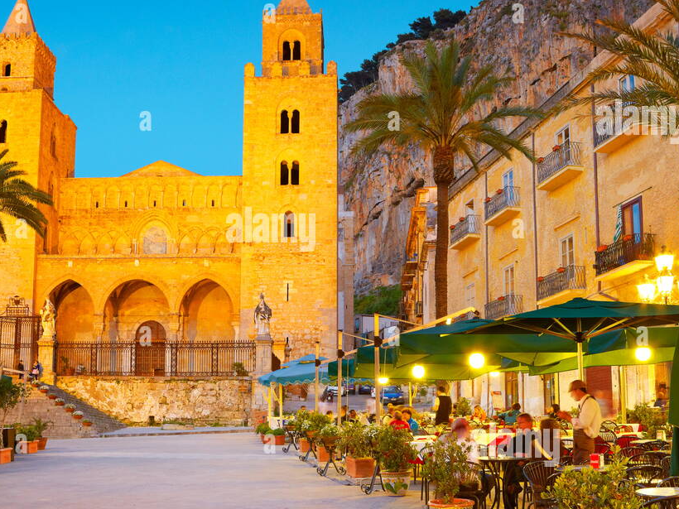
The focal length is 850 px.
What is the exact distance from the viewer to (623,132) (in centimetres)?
2114

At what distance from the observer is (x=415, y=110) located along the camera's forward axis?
20.4 metres

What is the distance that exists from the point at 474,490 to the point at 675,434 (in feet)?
6.70

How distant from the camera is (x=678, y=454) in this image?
25.6ft

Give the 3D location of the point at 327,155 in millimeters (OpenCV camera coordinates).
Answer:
(-651, -5187, 44620)

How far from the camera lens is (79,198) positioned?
48.9m

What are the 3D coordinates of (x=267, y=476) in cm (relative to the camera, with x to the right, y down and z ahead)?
(-124, 379, 1444)

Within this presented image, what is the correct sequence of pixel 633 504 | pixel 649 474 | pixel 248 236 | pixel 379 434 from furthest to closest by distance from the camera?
pixel 248 236 → pixel 379 434 → pixel 649 474 → pixel 633 504

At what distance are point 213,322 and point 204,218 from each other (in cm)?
652

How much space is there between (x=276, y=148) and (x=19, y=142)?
14065 mm

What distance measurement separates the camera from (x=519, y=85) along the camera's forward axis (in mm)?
73898

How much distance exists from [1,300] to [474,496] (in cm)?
3930

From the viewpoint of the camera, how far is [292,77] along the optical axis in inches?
1793

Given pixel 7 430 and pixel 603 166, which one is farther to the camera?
pixel 603 166

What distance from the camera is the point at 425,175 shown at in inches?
3138

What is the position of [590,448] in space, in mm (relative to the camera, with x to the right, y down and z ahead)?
(2792, 2164, 9725)

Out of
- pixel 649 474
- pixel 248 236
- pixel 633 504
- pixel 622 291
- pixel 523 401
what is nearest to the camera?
pixel 633 504

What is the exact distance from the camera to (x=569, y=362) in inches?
643

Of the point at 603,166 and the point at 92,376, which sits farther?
the point at 92,376

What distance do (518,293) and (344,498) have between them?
17942mm

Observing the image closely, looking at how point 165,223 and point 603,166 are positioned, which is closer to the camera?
point 603,166

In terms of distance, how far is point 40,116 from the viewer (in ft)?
149

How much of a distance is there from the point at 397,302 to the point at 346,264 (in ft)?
87.8
